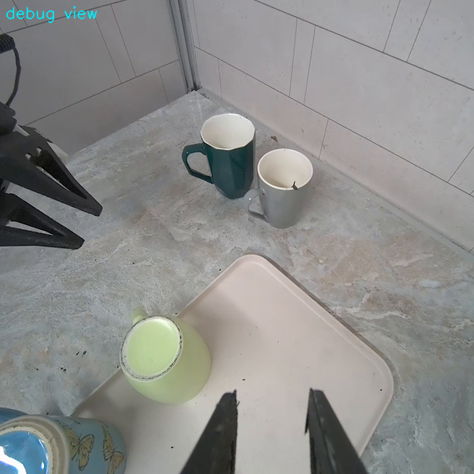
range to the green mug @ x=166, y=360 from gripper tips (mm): 187
